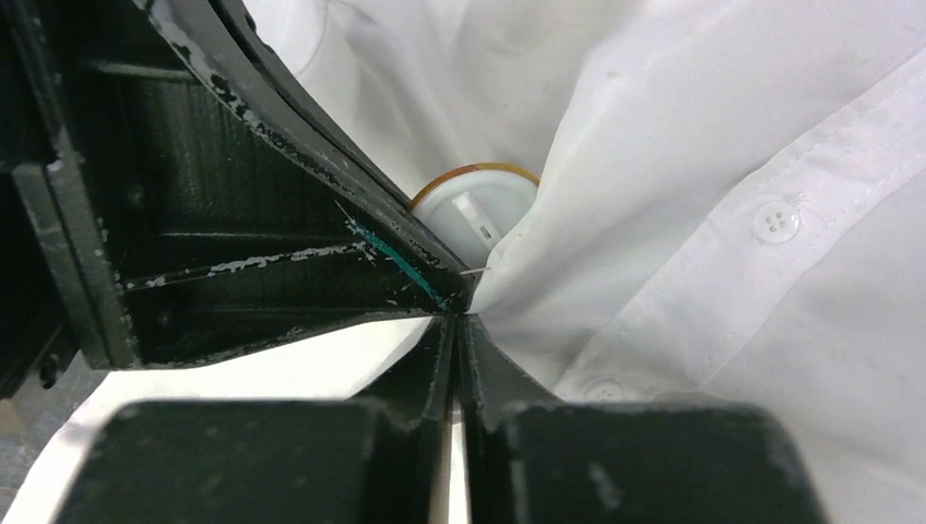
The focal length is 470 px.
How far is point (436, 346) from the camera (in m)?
0.107
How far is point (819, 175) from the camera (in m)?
0.134
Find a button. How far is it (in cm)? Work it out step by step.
Location: (776, 223)
Endpoints: (752, 222), (799, 222)
Apparent size = 799 - 752 = 47 px
True size: about 1.3 cm
Distance from the camera = focal length * true size / apparent size = 470 * 1.3 / 47 = 13.0 cm
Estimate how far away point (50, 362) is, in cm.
8.5
